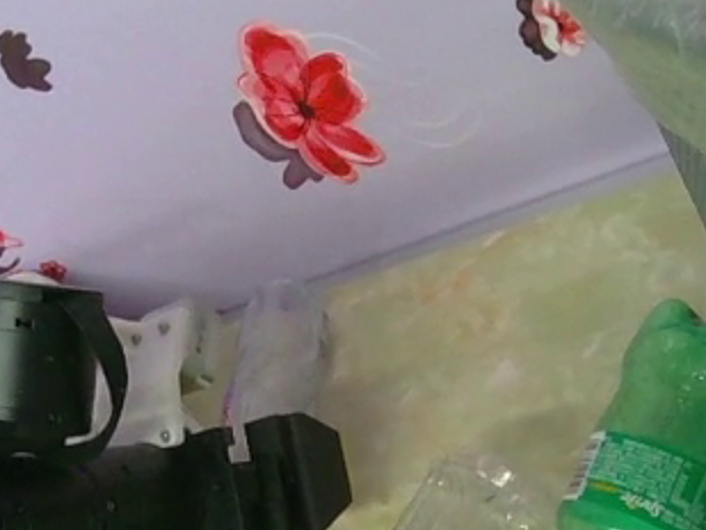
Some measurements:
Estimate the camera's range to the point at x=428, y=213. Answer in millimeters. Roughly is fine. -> 613
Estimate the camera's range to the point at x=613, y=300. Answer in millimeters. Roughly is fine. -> 481
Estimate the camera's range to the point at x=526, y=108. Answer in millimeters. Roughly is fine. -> 549
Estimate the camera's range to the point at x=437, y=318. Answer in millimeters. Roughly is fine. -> 545
